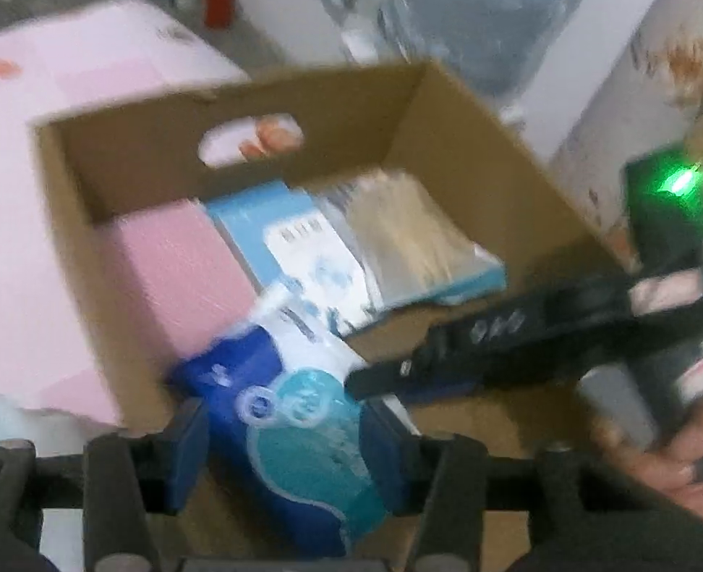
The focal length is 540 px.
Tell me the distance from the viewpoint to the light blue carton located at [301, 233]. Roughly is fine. around 362 millimeters
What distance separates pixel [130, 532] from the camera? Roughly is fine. around 66 millimeters
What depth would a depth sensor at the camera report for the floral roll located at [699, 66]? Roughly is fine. around 495 millimeters
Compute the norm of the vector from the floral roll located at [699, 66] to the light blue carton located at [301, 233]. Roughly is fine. around 513 millimeters
